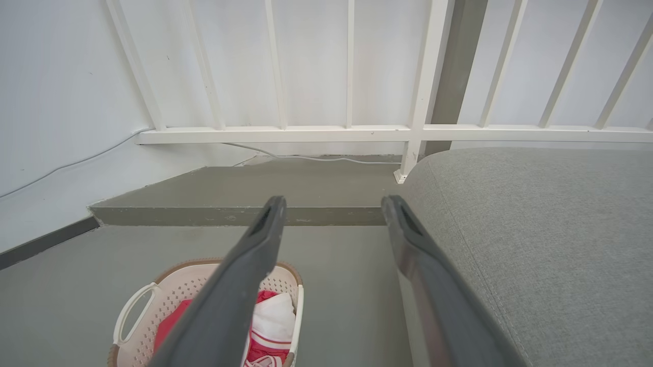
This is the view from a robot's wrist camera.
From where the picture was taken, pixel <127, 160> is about 78.6 centimeters away.
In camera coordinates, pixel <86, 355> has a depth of 48.2 centimeters.
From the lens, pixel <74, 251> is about 71.5 centimeters away.
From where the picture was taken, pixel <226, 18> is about 81.2 centimeters away.
